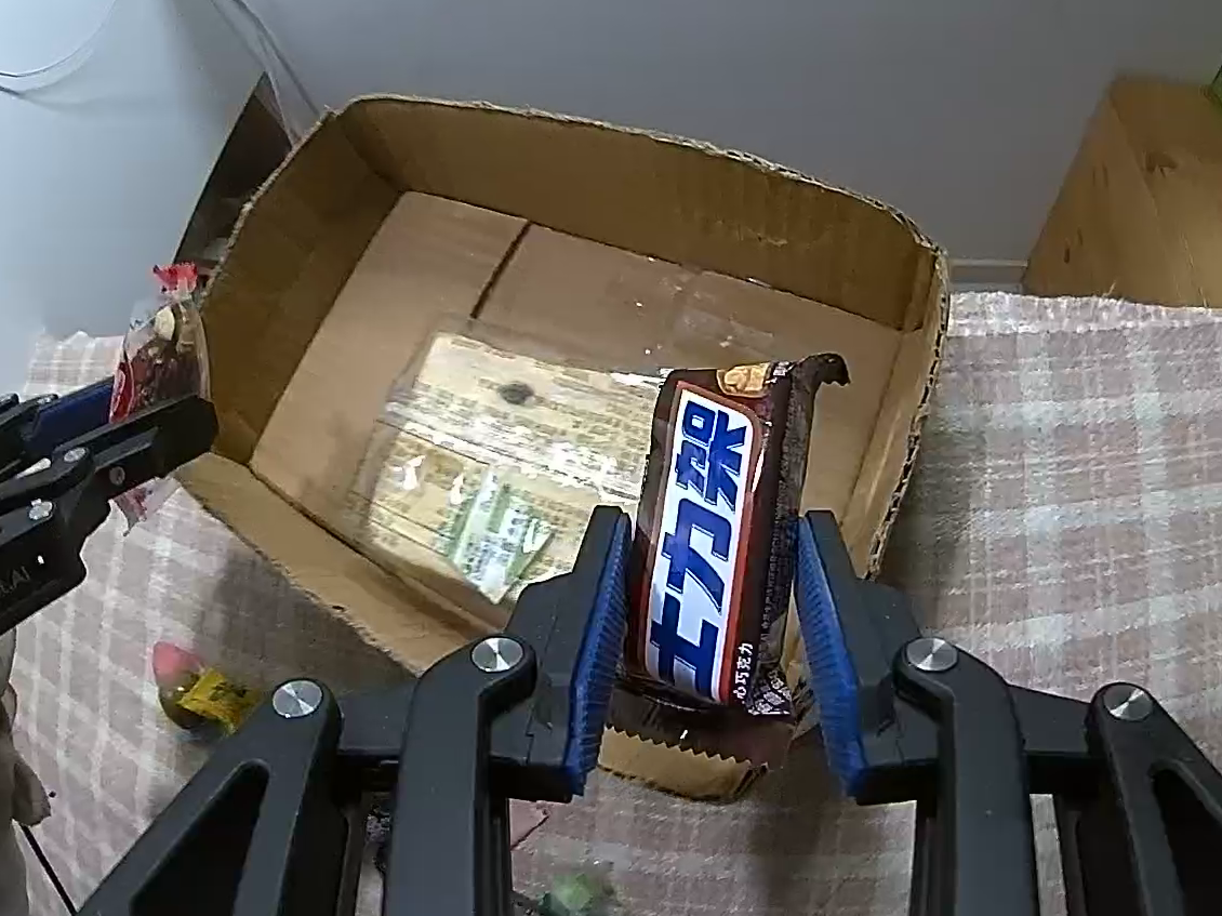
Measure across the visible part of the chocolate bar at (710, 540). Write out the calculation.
Real size ≈ 2.7 cm
Edges: (637, 528), (794, 554)
Size in the image = √((794 − 637)² + (554 − 528)²) = 159 px
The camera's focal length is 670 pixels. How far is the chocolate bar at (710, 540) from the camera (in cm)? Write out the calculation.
Distance from the camera = focal length × real size / size in the image = 670 × 2.7 / 159 = 11.4 cm
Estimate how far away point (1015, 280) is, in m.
0.96
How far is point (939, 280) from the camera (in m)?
0.18
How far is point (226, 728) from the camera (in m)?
0.19
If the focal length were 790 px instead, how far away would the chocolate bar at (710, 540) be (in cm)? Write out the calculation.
Distance from the camera = focal length × real size / size in the image = 790 × 2.7 / 159 = 13.4 cm
